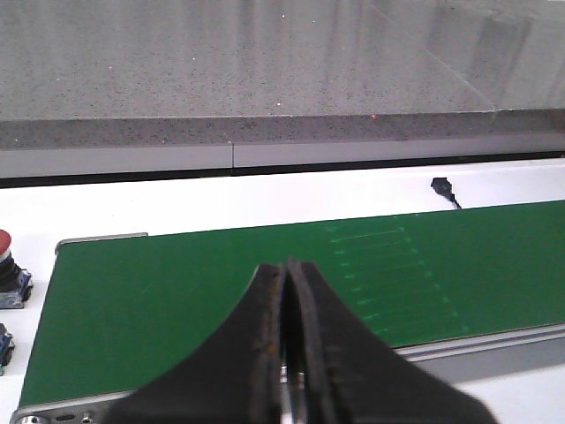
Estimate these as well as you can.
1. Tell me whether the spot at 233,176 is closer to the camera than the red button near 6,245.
No
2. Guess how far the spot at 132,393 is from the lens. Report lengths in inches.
It's 2.4 in away.
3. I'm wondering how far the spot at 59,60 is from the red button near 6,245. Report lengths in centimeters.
That's roughly 35.4 cm.
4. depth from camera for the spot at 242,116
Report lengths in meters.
The depth is 0.546 m.
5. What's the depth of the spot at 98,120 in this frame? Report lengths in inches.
Somewhere near 20.3 in.
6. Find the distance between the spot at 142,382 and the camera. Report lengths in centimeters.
It's about 29.7 cm away.
